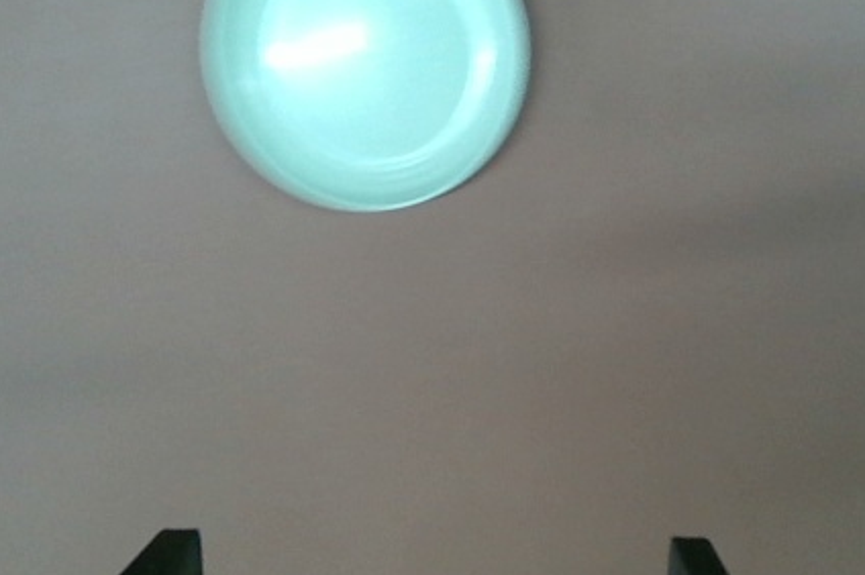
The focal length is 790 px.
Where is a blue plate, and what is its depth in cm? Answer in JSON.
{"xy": [366, 37], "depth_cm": 51.7}
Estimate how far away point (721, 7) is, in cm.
51.8
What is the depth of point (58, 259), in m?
0.561
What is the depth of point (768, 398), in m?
0.590
